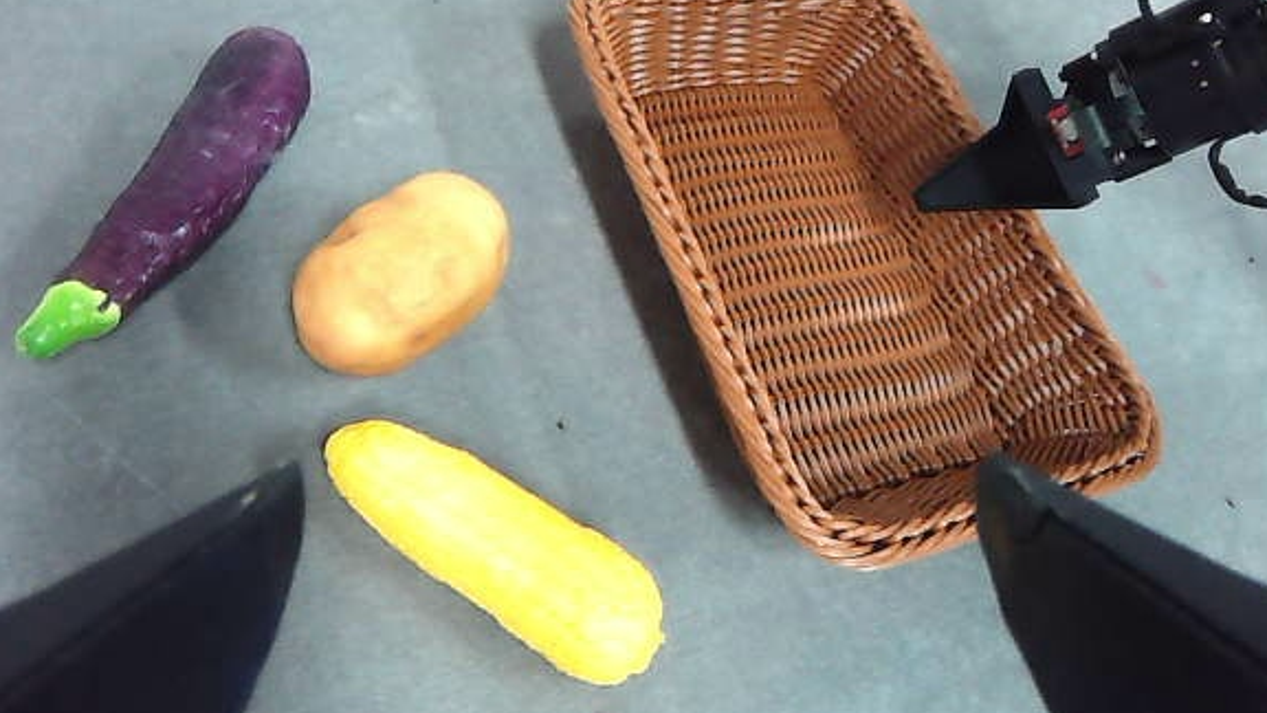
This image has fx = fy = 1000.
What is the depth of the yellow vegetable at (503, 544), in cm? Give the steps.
Actual span ≈ 13.2 cm
Endpoints: (345, 427), (651, 653)
Apparent span = √((651 - 345)² + (653 - 427)²) = 380 px
Distance from the camera = focal length × actual span / apparent span = 1000 × 13.2 / 380 = 34.7 cm
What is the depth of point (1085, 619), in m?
0.106
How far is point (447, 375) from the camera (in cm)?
40.7
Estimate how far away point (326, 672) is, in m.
0.335
